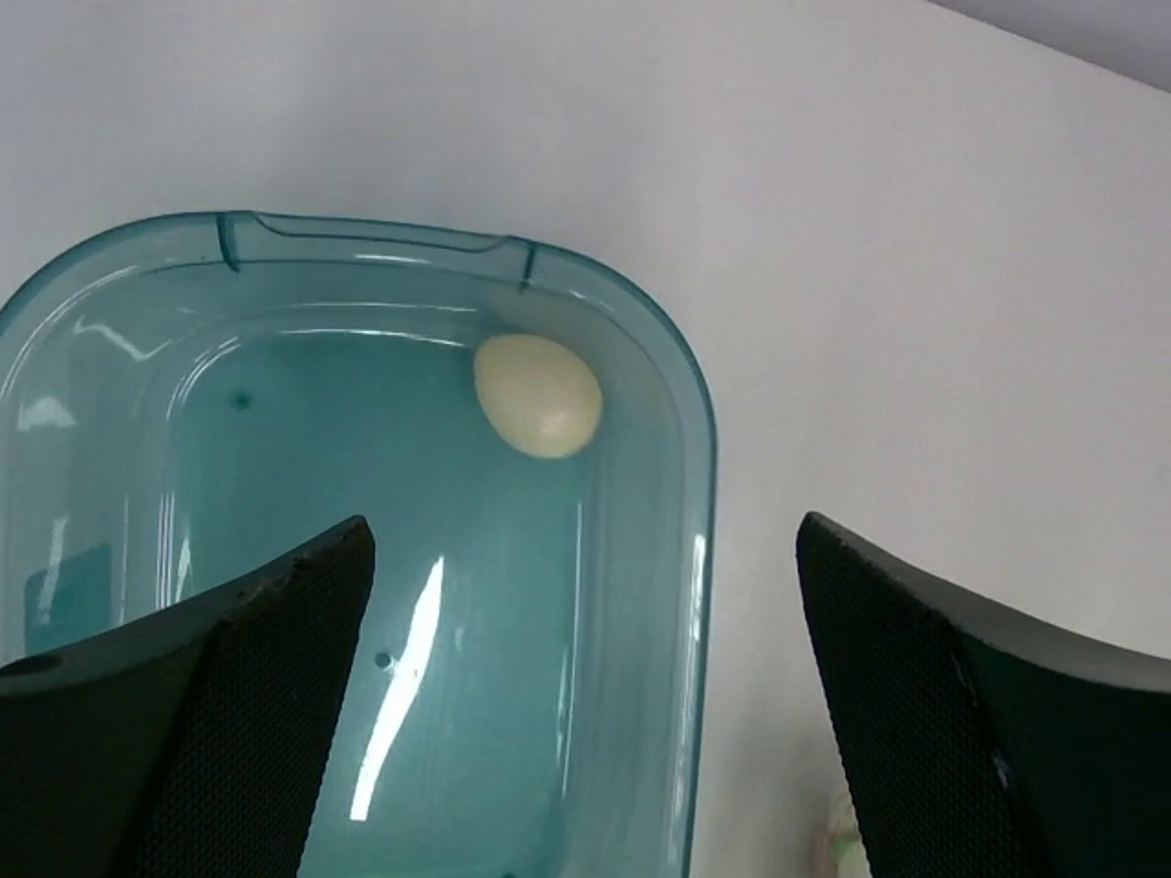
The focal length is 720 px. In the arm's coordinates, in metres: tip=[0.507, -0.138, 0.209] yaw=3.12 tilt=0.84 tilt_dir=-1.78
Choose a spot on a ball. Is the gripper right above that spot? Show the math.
Ball: pixel (538, 394)
Spot straight below the gripper: (501, 458)
Offset right in the image: about 0.012 m
Offset up in the image: about 0.030 m
Image right, in the arm's axes = (cos(yaw), sin(yaw)) = (cos(3.12), sin(3.12)) = (-1.000, 0.022)
Image up, in the arm's axes = (-sin(yaw), cos(yaw)) = (-0.022, -1.000)
Move = offset right * image right + offset up * image up = 0.012 * (-1.000, 0.022) + 0.030 * (-0.022, -1.000) = (-0.013, -0.030) m
Goal = tip + move = (0.507, -0.138) + (-0.013, -0.030) = (0.494, -0.168) m
Distance to move = sqrt((-0.013)^2 + (-0.030)^2) = 0.033 m
Lined up (within 0.02 m)? 0.033 >= 0.02, so no
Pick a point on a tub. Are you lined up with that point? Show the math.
Tub: pixel (703, 439)
Spot straight below the gripper: (501, 458)
Offset right in the image: about 0.102 m
Offset up in the image: about 0.007 m
Image right, in the arm's axes = (cos(yaw), sin(yaw)) = (cos(3.12), sin(3.12)) = (-1.000, 0.022)
Image up, in the arm's axes = (-sin(yaw), cos(yaw)) = (-0.022, -1.000)
Move = offset right * image right + offset up * image up = 0.102 * (-1.000, 0.022) + 0.007 * (-0.022, -1.000) = (-0.102, -0.005) m
Goal = tip + move = (0.507, -0.138) + (-0.102, -0.005) = (0.405, -0.143) m
Distance to move = sqrt((-0.102)^2 + (-0.005)^2) = 0.102 m
Lined up (within 0.02 m)? 0.102 >= 0.02, so no
